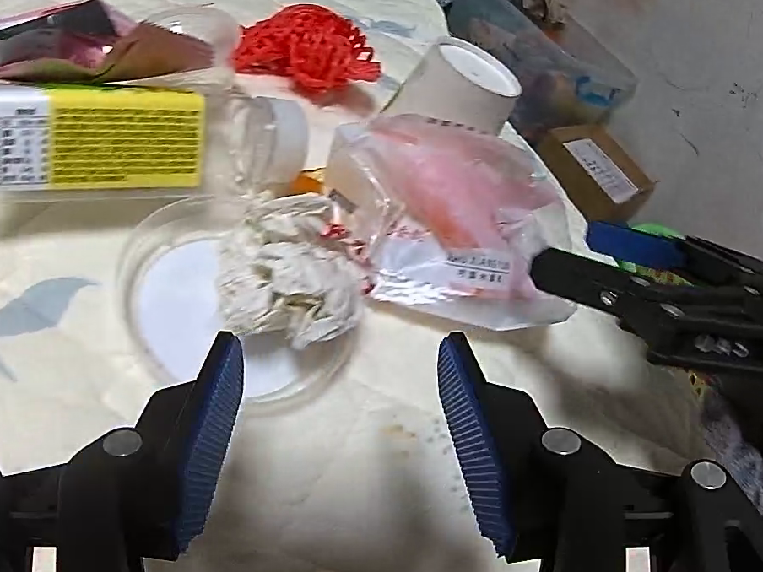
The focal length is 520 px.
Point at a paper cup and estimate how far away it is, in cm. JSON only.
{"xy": [458, 89], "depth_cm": 24.5}
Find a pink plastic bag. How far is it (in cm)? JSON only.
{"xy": [450, 215], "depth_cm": 22.7}
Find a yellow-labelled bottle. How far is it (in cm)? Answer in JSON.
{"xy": [70, 145], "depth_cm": 17.0}
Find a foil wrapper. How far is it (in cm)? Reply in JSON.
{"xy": [45, 46], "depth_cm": 17.6}
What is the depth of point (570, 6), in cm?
120.5
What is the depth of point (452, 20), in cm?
119.8
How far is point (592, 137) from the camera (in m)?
1.13
